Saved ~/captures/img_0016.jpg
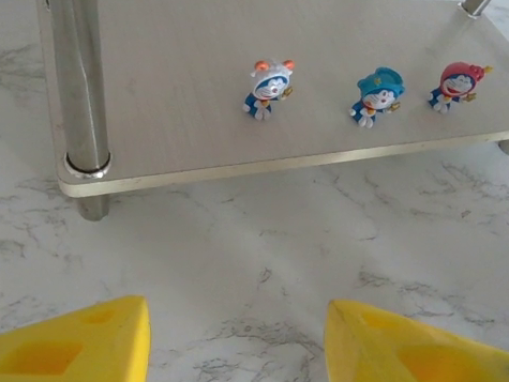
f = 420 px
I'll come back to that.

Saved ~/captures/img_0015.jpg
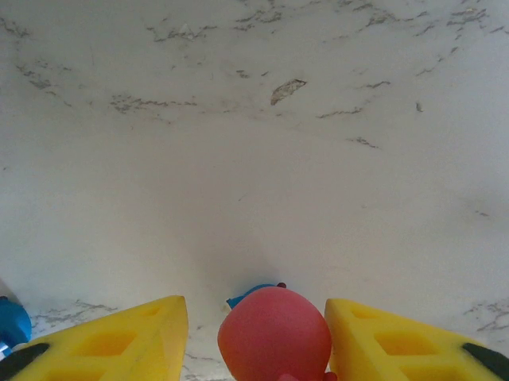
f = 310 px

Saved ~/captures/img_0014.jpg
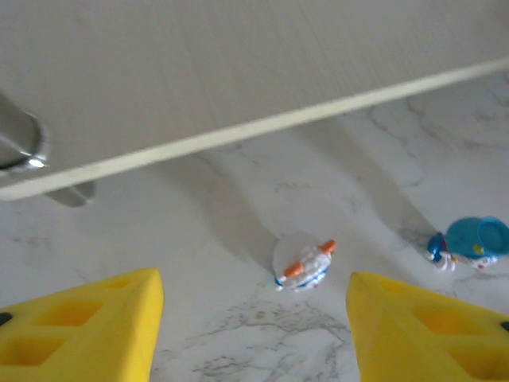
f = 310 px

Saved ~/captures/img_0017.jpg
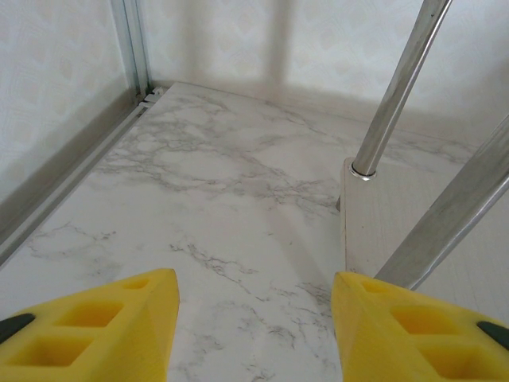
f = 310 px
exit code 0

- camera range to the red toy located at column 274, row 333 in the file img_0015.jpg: 73 mm.
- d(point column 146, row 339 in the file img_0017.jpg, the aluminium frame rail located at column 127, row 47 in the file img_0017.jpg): 560 mm.
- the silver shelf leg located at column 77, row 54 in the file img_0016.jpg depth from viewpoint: 186 mm.
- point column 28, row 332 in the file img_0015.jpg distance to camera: 108 mm.
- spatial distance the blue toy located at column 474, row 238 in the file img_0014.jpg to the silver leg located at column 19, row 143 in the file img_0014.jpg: 224 mm.
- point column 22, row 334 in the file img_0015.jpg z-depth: 105 mm.
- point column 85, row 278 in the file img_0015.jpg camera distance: 113 mm.
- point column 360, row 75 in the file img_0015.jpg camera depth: 113 mm.
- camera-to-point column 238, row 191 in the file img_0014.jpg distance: 205 mm.
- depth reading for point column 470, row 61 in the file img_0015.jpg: 113 mm.
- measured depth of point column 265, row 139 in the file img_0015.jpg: 113 mm.
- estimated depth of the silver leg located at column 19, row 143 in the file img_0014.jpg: 123 mm.
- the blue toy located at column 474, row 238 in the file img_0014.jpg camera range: 169 mm.
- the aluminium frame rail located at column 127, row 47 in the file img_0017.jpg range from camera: 521 mm.
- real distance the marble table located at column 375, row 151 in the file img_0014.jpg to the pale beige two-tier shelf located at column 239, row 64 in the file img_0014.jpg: 124 mm.
